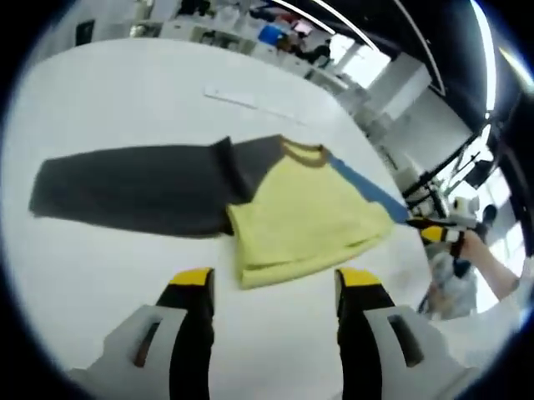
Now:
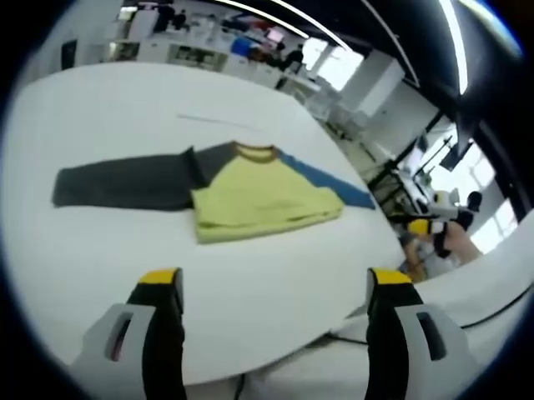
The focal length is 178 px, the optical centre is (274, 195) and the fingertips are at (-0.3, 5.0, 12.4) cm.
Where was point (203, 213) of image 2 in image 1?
[247, 242]
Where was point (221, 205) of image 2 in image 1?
[269, 228]
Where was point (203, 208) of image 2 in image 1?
[246, 234]
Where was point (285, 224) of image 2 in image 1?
[343, 254]
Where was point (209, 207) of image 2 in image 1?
[255, 232]
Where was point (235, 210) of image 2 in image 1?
[289, 237]
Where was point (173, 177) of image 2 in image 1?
[200, 181]
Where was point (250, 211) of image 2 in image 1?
[305, 237]
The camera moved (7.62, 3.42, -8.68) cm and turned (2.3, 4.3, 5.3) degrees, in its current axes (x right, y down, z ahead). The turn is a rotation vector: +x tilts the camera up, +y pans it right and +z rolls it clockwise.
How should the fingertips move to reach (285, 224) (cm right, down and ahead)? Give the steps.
In image 1: (343, 254)
Lens distortion: too large to triangulate
Estimated depth ≈ 34.6 cm
Right of the camera ≈ 2.3 cm
Down from the camera ≈ 5.7 cm
From the fingertips = (right, down, depth) − fingertips = (2.3, 5.7, 34.6) − (-0.3, 5.0, 12.4) = (2.6, 0.7, 22.2) cm
Between the fingers? no
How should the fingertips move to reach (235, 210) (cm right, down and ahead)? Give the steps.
In image 1: (289, 237)
Lens distortion: small
Without the rotation = (289, 237) rotated by (-2.3, -4.3, -5.3) degrees = (280, 243)
Disparity in x = 280 − 235 = 45 px
Pixels from centre = 280 − 274 = 6 px
Depth = (focal length × move right − pixels from centre × move ahead) / disparity = (178 × 7.62 − 6 × (-8.68)) / 45 = (1356.36 − (-52.08)) / 45 = 1408.44 / 45 = 31.3 cm
Right of the camera = (x − centre x) × depth / focal length = (235 − 274) × 31.3 / 178 = -6.9 cm
Down from the camera = (y − centre y) × depth / focal length = (210 − 195) × 31.3 / 178 = 2.6 cm
From the fingertips = (right, down, depth) − fingertips = (-6.9, 2.6, 31.3) − (-0.3, 5.0, 12.4) = (-6.6, -2.4, 18.9) cm
Between the fingers? no
